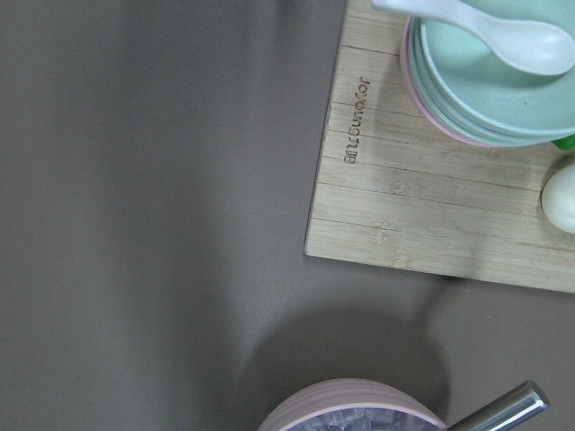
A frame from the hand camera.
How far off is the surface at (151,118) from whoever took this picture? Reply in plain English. From the lens, the surface at (151,118) is about 354 millimetres away.
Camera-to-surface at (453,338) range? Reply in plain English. The camera is separated from the surface at (453,338) by 395 millimetres.
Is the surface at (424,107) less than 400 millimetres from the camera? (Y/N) Y.
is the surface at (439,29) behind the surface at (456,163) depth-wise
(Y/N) N.
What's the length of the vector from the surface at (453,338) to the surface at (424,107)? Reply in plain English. Between the surface at (453,338) and the surface at (424,107), the distance is 230 millimetres.
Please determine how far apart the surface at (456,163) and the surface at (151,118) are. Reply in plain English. The straight-line distance between the surface at (456,163) and the surface at (151,118) is 263 millimetres.
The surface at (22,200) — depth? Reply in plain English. The surface at (22,200) is at a depth of 360 millimetres.
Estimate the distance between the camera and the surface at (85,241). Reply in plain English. The camera's distance to the surface at (85,241) comes out to 368 millimetres.
